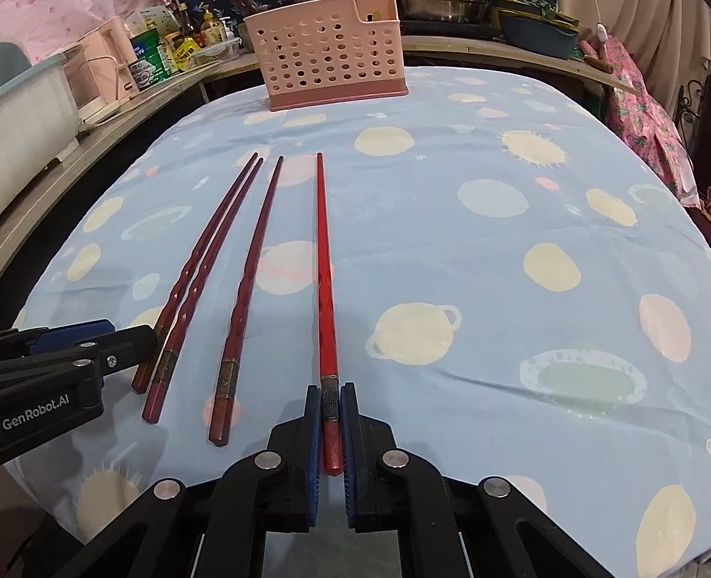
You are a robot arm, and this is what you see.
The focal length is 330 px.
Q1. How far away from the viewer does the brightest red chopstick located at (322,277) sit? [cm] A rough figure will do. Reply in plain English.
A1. About 17 cm from the camera.

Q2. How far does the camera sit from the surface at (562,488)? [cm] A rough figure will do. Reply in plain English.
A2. Maybe 9 cm.

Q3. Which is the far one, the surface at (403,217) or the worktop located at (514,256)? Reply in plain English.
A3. The surface at (403,217) is further away.

